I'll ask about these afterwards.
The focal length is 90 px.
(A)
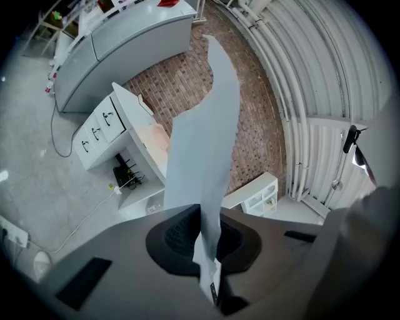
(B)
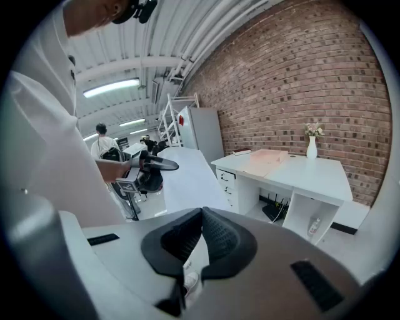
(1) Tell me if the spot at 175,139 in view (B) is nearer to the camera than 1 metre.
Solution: no
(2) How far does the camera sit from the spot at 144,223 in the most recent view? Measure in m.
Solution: approx. 0.06 metres
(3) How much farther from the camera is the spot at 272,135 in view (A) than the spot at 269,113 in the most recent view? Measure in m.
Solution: 0.57 metres
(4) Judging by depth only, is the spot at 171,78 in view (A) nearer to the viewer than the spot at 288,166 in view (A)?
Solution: yes
